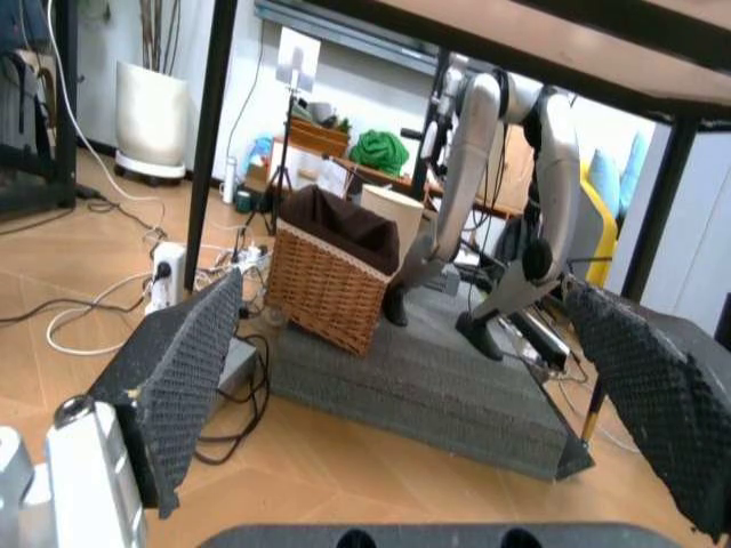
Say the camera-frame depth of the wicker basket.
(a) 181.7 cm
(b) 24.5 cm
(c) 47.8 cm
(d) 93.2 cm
d
